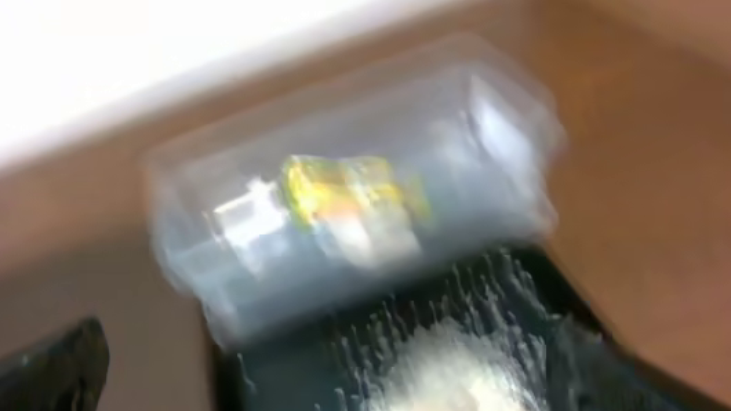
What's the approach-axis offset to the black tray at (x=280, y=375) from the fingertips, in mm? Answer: 180
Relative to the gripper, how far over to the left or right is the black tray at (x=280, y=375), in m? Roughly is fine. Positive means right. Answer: -0.03
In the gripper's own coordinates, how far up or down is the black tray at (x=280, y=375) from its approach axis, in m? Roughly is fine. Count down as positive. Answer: 0.20
